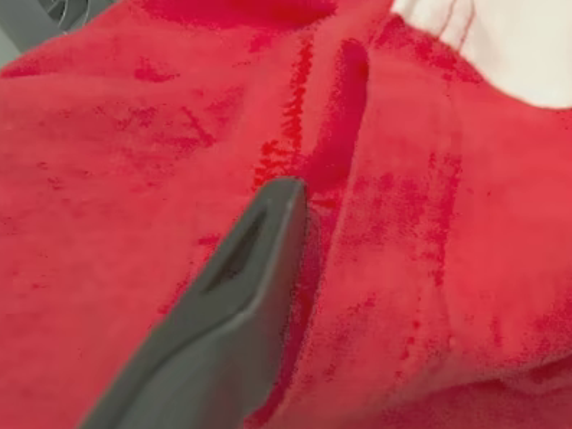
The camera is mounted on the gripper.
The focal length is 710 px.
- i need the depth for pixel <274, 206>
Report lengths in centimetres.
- Estimated at 9.9 cm.
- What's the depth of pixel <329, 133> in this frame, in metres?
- Pixel <329, 133> sits about 0.127 m away.
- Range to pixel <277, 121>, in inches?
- Depth: 5.2 in.
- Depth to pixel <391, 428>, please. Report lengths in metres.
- Close to 0.123 m.
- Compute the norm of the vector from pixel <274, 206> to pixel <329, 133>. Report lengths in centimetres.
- Best guess: 3.2 cm.
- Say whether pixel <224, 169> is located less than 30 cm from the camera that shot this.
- yes
